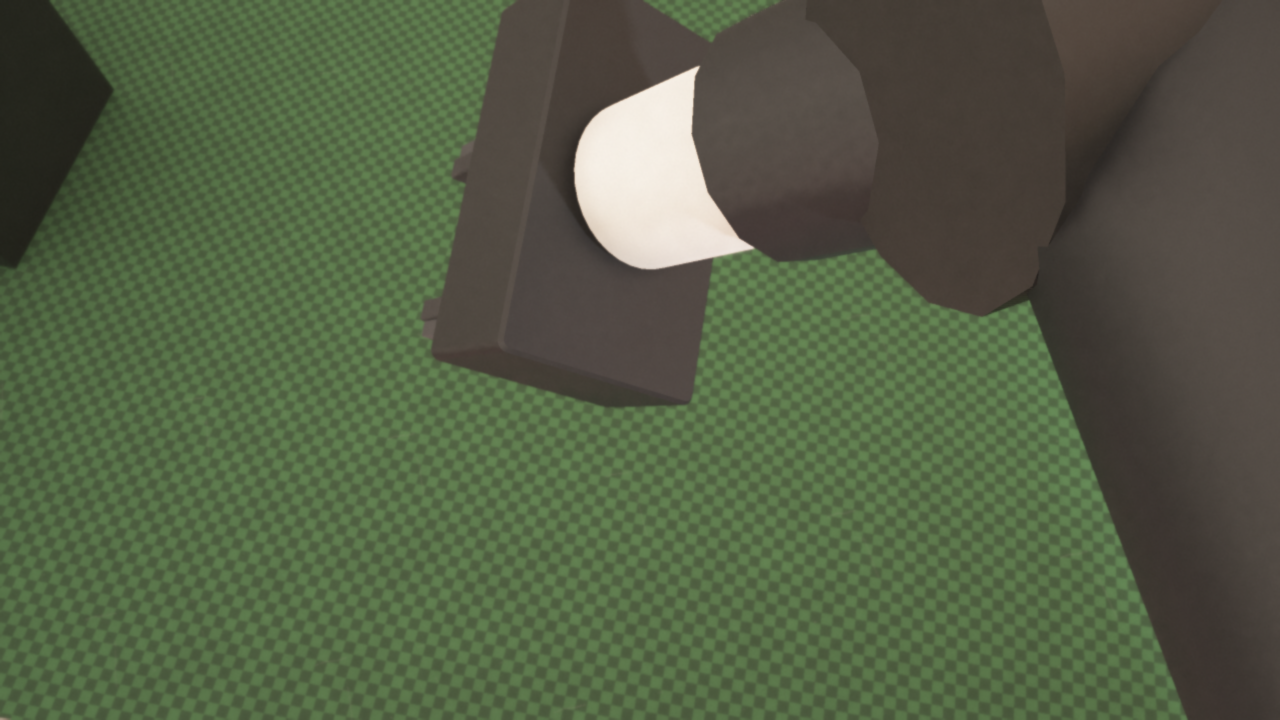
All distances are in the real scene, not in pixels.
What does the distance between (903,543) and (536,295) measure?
1.236m

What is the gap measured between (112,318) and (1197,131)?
5.482 ft

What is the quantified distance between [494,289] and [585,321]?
2.3 centimetres

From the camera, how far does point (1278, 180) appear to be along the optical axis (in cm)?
9.5

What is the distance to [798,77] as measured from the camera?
0.524ft

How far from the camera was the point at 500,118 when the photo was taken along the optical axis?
9.35 inches

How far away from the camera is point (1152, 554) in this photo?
0.099m

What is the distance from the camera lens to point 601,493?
54.36 inches

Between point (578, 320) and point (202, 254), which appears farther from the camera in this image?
point (202, 254)

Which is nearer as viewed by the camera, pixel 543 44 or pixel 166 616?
pixel 543 44

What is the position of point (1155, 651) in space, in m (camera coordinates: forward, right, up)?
(1.286, 0.707, -0.400)

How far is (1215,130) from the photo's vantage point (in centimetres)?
10.0

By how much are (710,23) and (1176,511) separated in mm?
1811

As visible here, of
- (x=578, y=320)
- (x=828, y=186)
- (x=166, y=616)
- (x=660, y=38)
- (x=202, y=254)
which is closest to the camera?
(x=828, y=186)

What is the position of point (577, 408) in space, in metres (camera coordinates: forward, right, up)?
(1.439, -0.096, -0.074)

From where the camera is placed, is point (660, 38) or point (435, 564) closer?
point (660, 38)

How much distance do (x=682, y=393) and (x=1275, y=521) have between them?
0.537 feet

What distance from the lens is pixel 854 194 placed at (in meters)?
0.162

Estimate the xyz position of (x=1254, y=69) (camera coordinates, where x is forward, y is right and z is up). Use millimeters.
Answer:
(102, 67, 32)

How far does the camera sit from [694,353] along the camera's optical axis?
24.5cm

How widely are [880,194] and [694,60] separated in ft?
0.366

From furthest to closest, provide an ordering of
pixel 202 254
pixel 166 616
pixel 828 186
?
1. pixel 202 254
2. pixel 166 616
3. pixel 828 186

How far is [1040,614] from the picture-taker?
4.288 feet
